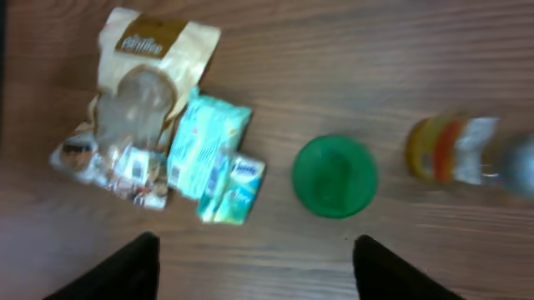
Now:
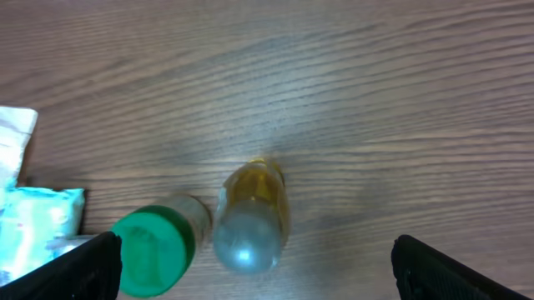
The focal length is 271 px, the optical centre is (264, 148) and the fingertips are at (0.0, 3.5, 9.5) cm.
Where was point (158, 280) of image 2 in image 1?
[342, 203]
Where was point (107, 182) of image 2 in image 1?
[270, 110]
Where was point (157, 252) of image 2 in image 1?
[347, 178]
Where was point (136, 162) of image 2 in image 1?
[303, 97]
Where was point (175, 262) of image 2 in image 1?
[364, 190]
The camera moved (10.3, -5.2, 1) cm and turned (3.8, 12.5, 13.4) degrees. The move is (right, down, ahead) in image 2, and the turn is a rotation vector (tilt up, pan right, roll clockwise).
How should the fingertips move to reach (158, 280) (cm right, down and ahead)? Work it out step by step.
Same point in image 1: (342, 203)
Lens distortion: small
Corrected for the turn = (342, 203) rotated by (-3.8, -12.5, -13.4) degrees = (294, 207)
Parallax in x = 294 - 158 = 136 px
Pixels from centre = 294 - 264 = 30 px
Depth = (focal length * move right - pixels from centre * move ahead) / parallax = (271 * 10.3 - 30 * 1) / 136 = (2791.3 - 30) / 136 = 2761.3 / 136 = 20.3 cm
Right of the camera = (x - centre x) * depth / focal length = (158 - 264) * 20.3 / 271 = -7.9 cm
Down from the camera = (y - centre y) * depth / focal length = (280 - 148) * 20.3 / 271 = 9.9 cm
Offset = (right, down, depth) - fingertips = (-7.9, 9.9, 20.3) - (0.0, 3.5, 9.5) = (-7.9, 6.4, 10.8) cm
Between the fingers? no
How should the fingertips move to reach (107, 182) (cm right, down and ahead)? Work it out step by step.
Same point in image 1: (270, 110)
Lens distortion: small
Corrected for the turn = (270, 110) rotated by (-3.8, -12.5, -13.4) degrees = (204, 134)
Parallax in x = 204 - 107 = 97 px
Pixels from centre = 204 - 264 = -60 px
Depth = (focal length * move right - pixels from centre * move ahead) / parallax = (271 * 10.3 - (-60) * 1) / 97 = (2791.3 - (-60)) / 97 = 2851.3 / 97 = 29.4 cm
Right of the camera ≈ -17.2 cm
Down from the camera ≈ 3.7 cm
Offset = (right, down, depth) - fingertips = (-17.2, 3.7, 29.4) - (0.0, 3.5, 9.5) = (-17.2, 0.2, 19.9) cm
Between the fingers? no
